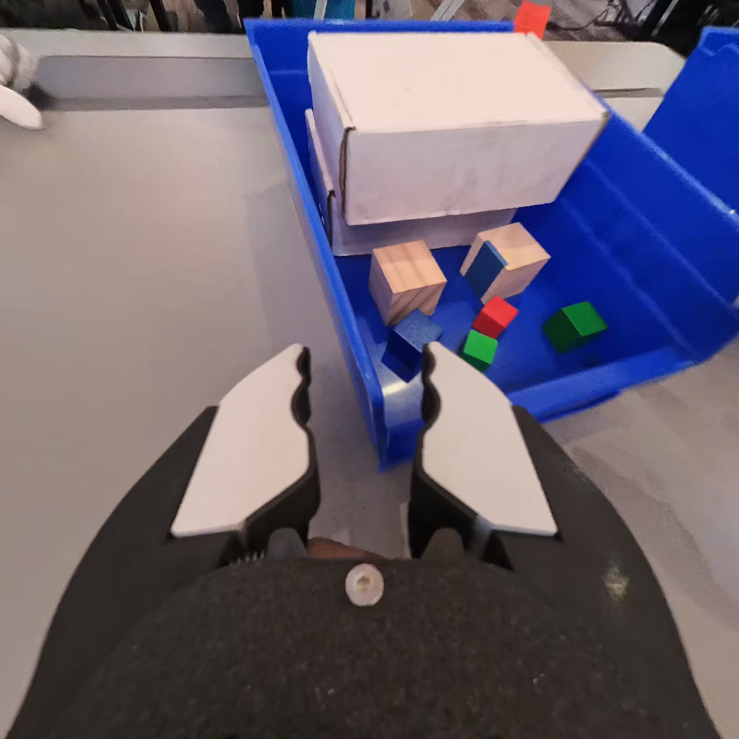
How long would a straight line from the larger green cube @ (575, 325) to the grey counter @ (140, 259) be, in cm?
Best guess: 32 cm.

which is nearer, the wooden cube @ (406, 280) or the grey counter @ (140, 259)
Pretty sure it's the wooden cube.

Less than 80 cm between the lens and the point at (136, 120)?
Yes.

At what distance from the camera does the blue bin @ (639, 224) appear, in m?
Roughly 0.20 m from the viewpoint.

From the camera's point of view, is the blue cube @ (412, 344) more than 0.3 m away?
No.

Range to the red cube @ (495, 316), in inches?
The depth is 9 in.

